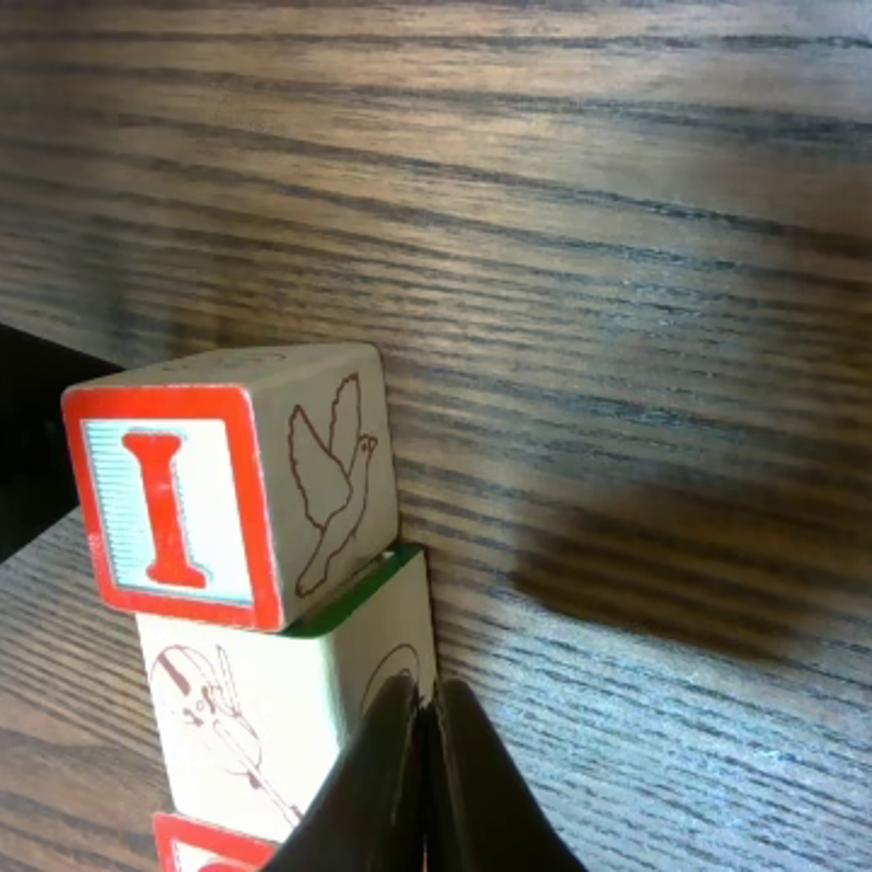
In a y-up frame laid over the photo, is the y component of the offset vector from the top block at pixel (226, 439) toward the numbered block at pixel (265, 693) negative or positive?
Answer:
Negative
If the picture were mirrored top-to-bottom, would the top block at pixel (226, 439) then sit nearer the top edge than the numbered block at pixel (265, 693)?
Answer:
No
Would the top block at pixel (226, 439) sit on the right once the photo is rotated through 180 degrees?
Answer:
Yes
